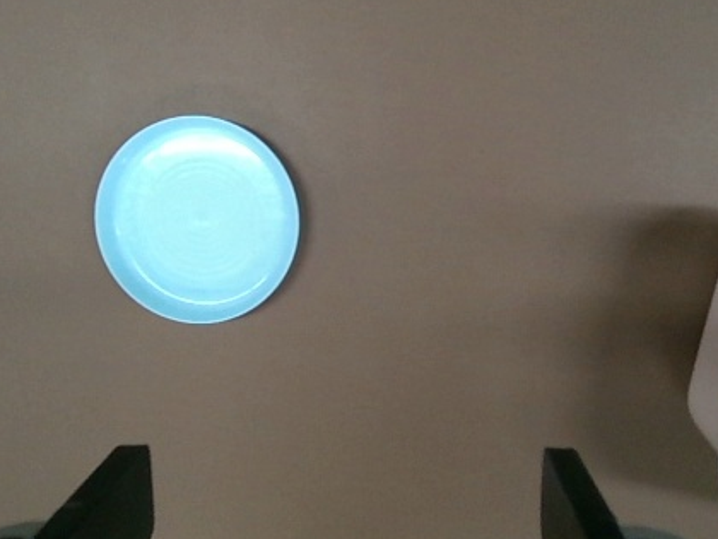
Guess how far the spot at pixel x=407, y=283 is from the lens. 59.9 cm.
What is the distance between the camera and the spot at pixel x=476, y=60? 56.3 cm.
How far into the scene is the spot at pixel x=247, y=408, counting from the camera? 63.3 cm.
please estimate depth for the spot at pixel x=537, y=473 61.4 cm.
From the spot at pixel x=247, y=408, how far is the spot at pixel x=158, y=209? 20.1 cm.
